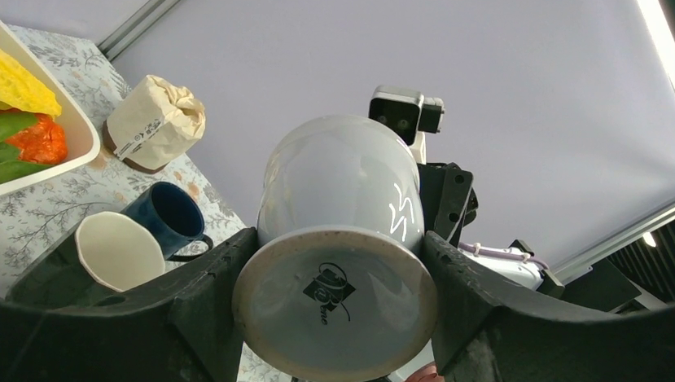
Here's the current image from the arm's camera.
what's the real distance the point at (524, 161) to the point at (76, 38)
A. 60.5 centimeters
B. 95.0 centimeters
B
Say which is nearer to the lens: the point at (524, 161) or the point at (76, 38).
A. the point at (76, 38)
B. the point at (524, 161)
A
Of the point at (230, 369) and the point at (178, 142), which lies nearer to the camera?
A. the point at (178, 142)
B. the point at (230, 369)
B
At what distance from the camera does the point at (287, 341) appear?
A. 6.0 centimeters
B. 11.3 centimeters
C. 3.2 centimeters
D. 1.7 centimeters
B
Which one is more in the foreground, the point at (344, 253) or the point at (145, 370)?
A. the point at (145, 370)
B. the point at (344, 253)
A
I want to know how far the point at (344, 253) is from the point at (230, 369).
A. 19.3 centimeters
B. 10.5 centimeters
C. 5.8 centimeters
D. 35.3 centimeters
C
